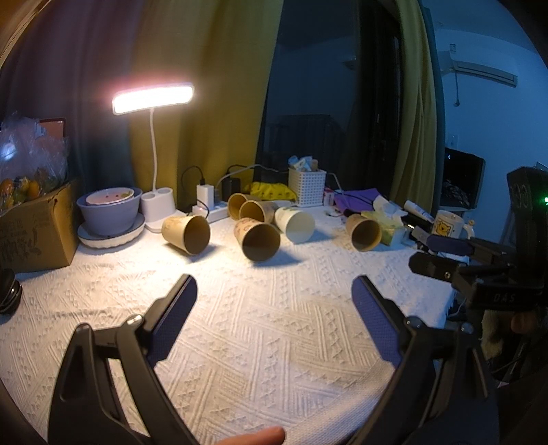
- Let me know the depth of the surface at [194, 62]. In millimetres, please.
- 374 mm.
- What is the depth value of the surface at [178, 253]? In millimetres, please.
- 358 mm.
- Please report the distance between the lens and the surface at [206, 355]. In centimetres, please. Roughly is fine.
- 18 cm.
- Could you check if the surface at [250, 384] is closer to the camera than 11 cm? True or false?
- False.
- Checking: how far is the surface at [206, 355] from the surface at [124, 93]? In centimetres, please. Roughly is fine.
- 38 cm.
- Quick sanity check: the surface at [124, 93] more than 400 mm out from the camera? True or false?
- False.
